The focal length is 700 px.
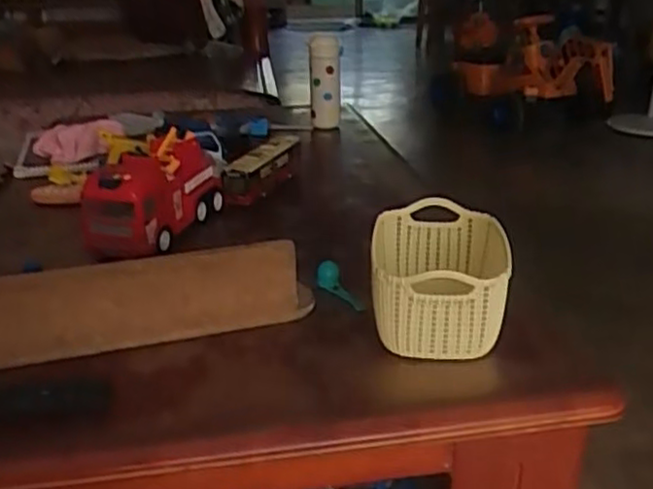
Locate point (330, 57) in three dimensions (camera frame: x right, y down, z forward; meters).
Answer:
(0.009, -0.389, 1.451)

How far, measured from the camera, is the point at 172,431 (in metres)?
0.612

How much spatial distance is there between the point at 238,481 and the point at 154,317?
0.648 ft

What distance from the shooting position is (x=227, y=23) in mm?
2549

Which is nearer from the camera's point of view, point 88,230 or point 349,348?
point 349,348

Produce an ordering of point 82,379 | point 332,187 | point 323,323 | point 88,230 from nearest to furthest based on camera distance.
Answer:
point 82,379 → point 323,323 → point 88,230 → point 332,187

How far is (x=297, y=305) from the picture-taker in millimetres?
776

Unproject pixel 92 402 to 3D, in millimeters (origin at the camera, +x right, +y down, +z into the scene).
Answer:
(-214, 145, 639)

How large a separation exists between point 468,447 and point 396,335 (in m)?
0.127

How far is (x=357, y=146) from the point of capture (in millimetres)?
1430

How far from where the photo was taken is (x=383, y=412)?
0.645 m

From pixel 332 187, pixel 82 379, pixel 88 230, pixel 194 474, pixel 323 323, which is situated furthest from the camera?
pixel 332 187

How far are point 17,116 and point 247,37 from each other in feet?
2.763

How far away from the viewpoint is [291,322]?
0.771 metres

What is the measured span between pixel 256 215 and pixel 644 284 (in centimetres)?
99.3

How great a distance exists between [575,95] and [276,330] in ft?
7.411

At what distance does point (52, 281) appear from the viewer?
0.686 m

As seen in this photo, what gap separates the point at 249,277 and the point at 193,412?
6.04 inches

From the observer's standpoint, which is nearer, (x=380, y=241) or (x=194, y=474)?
(x=194, y=474)

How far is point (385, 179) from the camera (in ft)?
3.900

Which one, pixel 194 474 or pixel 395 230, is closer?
pixel 194 474

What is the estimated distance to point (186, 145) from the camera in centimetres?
103.7

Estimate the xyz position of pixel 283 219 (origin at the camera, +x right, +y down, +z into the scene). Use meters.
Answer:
(-0.067, -0.039, 1.087)
